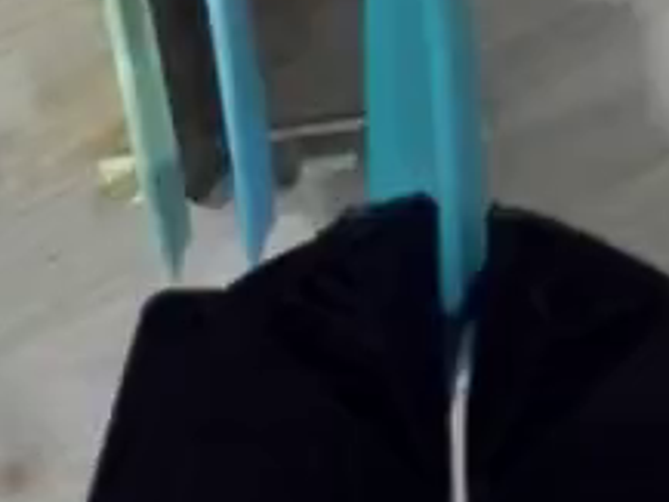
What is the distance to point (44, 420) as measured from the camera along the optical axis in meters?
0.409

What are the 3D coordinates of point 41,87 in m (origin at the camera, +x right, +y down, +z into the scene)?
(-0.097, -0.055, 0.382)

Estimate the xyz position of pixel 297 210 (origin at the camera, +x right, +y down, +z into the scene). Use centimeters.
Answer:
(-1.2, -1.4, 39.0)

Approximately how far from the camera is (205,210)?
39.0 cm

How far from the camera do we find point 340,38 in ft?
1.232

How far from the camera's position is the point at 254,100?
0.889 feet

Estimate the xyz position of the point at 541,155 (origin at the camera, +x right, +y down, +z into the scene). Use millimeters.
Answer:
(72, -33, 385)

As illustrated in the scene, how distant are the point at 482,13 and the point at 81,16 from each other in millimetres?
133

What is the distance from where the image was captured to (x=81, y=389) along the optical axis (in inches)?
16.00

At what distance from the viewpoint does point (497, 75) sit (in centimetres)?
37.9

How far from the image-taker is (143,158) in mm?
268

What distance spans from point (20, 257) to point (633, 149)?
213 mm

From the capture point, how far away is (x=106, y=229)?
39.3 cm

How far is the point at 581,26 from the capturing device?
374mm
